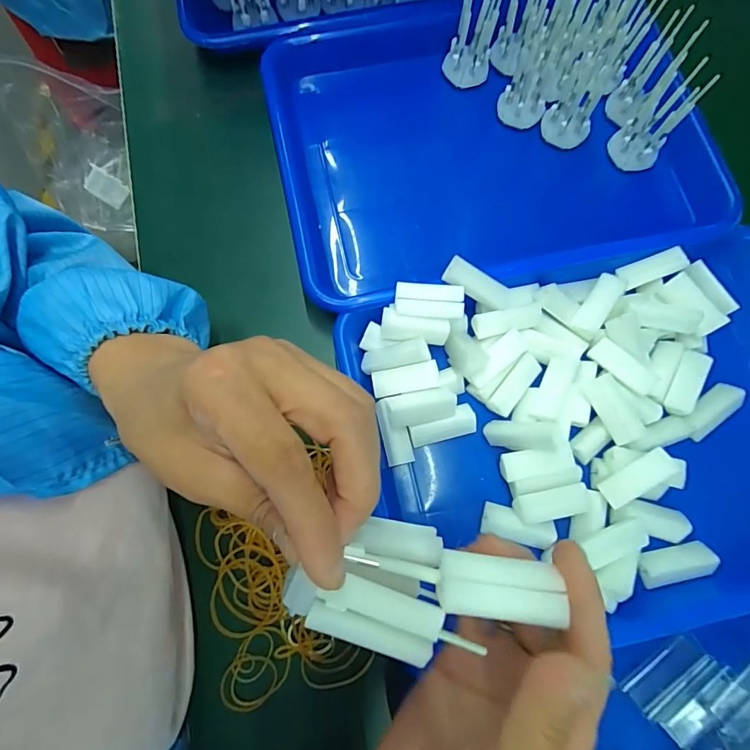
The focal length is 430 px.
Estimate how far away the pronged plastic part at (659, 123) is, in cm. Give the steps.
Endpoints: (708, 58), (609, 157)
True span ~ 10.5 cm
Span in pixels = sqrt((708 - 609)**2 + (157 - 58)**2) = 140 px
Depth = focal length * true span / span in pixels = 430 * 10.5 / 140 = 32.2 cm
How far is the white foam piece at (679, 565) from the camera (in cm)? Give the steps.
Endpoints: (639, 575), (719, 557)
True span ~ 5.2 cm
Span in pixels = sqrt((719 - 639)**2 + (575 - 557)**2) = 82 px
Depth = focal length * true span / span in pixels = 430 * 5.2 / 82 = 27.3 cm
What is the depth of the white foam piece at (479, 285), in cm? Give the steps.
Endpoints: (447, 266), (508, 305)
True span ~ 5.0 cm
Span in pixels = sqrt((508 - 447)**2 + (305 - 266)**2) = 72 px
Depth = focal length * true span / span in pixels = 430 * 5.0 / 72 = 29.9 cm
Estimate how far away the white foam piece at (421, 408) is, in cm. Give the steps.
Endpoints: (379, 413), (456, 397)
True span ~ 5.3 cm
Span in pixels = sqrt((456 - 379)**2 + (413 - 397)**2) = 79 px
Depth = focal length * true span / span in pixels = 430 * 5.3 / 79 = 28.8 cm
